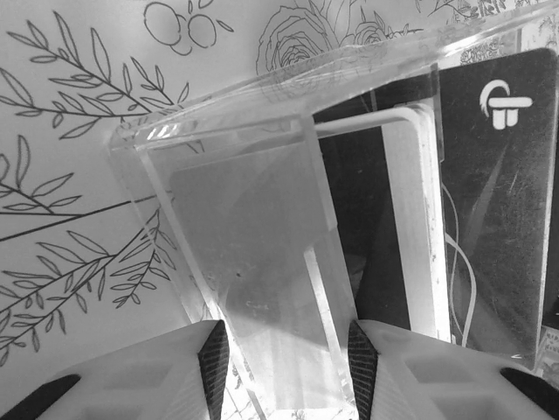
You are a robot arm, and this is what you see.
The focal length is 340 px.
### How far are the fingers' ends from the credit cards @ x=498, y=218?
6.3 centimetres

